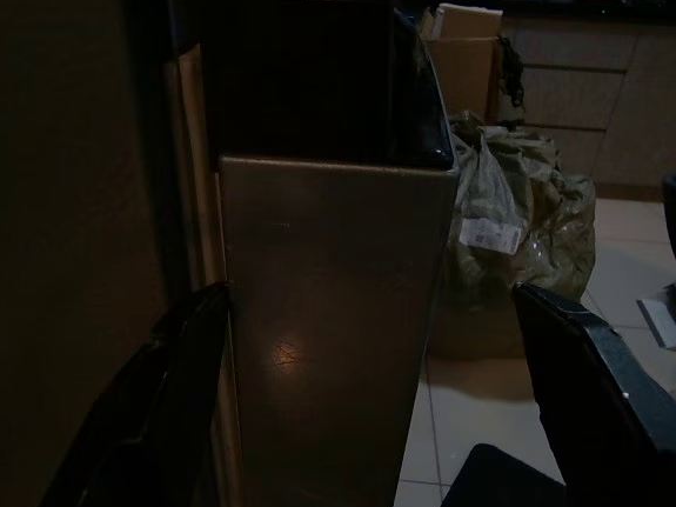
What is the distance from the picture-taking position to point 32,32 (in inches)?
3.66

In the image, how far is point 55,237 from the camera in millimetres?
120

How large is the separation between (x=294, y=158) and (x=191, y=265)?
0.046m

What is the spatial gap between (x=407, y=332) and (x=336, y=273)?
0.073ft

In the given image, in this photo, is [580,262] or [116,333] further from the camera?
[580,262]

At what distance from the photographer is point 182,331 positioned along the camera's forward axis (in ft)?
0.275

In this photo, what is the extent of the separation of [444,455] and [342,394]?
2.949 ft

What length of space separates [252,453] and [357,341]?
0.054 metres

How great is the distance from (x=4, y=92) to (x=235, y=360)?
7.8 centimetres

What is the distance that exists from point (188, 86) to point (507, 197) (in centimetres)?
102.2

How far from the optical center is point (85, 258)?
12.4 cm

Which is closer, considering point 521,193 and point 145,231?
point 145,231

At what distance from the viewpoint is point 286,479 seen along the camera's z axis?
0.144 meters

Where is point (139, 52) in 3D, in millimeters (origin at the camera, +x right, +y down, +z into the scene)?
(-40, -41, 97)

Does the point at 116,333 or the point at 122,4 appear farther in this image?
the point at 116,333

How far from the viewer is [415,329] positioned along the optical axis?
0.109 m

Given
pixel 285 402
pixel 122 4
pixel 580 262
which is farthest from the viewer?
pixel 580 262

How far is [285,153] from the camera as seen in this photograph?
0.093 meters

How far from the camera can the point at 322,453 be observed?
0.136m

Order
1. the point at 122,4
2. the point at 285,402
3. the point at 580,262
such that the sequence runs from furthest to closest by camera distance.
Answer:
the point at 580,262
the point at 285,402
the point at 122,4

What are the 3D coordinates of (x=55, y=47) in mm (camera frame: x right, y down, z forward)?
(-56, -41, 94)

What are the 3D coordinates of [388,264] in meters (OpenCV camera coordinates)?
(0.011, 0.002, 0.101)

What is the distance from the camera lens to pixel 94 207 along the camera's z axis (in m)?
0.116
